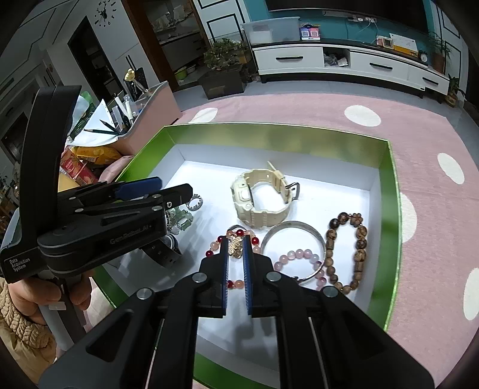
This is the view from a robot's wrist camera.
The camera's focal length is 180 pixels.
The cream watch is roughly 6.0 cm across.
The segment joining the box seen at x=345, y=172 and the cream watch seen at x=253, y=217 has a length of 10.7 cm.
